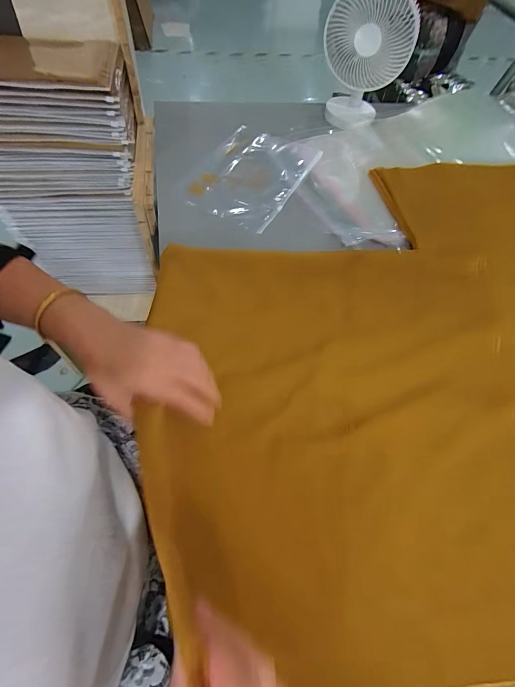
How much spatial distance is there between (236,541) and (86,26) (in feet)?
2.750

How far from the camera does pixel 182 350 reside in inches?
15.44

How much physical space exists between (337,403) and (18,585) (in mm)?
348

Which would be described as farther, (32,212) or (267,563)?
(32,212)

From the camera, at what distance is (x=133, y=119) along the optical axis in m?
0.696

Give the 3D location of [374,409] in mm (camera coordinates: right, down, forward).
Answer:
(152, 84, 437)

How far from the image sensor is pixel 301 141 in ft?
2.366

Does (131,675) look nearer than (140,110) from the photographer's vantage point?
Yes

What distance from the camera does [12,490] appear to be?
7.98 inches

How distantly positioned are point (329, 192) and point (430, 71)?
657mm

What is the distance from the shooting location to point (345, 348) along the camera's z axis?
18.83 inches

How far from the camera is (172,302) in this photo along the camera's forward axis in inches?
19.22

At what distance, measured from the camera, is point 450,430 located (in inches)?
16.88

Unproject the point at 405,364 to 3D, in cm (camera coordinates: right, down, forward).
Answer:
(20.8, 2.8, 46.5)

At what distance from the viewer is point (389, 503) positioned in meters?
0.399

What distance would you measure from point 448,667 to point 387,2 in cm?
99.4

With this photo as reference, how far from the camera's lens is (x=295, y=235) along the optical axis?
60.0cm

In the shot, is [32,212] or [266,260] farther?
[32,212]

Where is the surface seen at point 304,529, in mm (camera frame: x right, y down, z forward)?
(52, 201, 381)

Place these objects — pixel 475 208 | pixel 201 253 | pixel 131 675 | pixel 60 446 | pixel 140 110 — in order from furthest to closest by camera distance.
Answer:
pixel 140 110 > pixel 475 208 > pixel 201 253 > pixel 131 675 > pixel 60 446

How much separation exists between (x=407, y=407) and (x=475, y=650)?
234mm

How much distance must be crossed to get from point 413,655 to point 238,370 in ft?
1.097

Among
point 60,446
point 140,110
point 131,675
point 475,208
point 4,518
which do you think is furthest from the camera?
point 140,110
